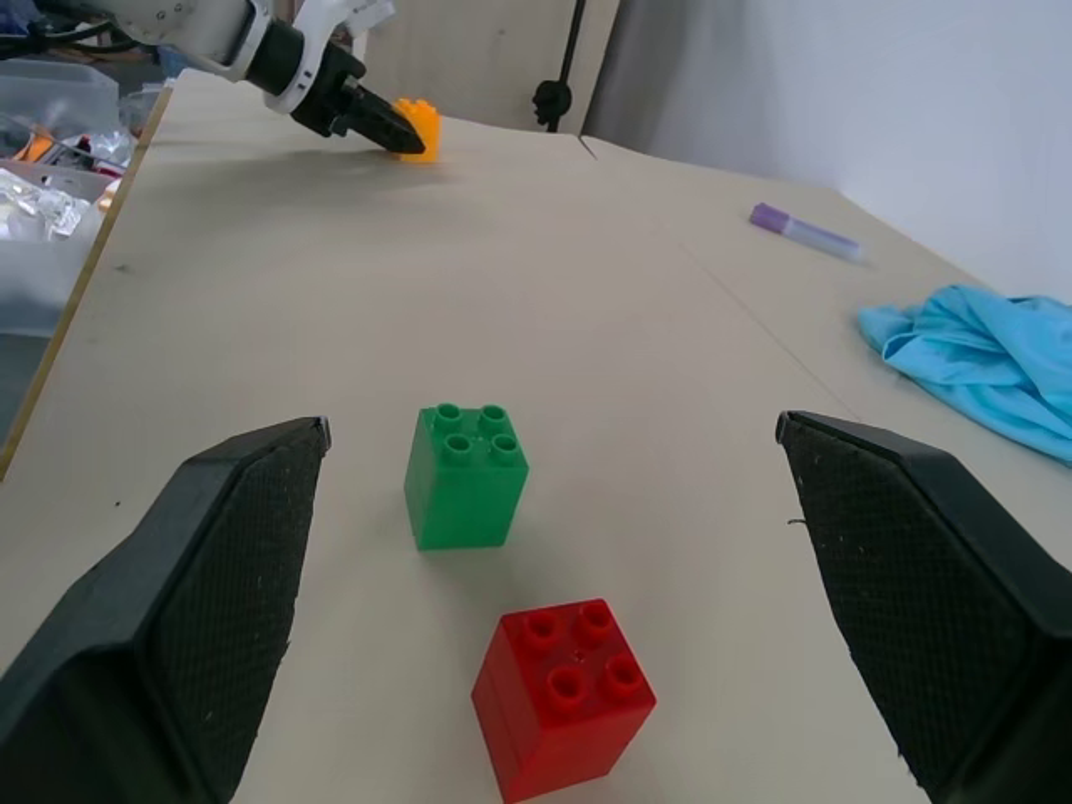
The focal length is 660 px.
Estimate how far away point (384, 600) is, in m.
0.205
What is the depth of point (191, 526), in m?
0.065
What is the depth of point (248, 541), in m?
0.072
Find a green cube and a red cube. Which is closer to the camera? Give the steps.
Green cube: pixel (464, 476), depth ~ 20.9 cm
Red cube: pixel (563, 694), depth ~ 15.5 cm
Compare the depths: 15.5 < 20.9
Answer: red cube
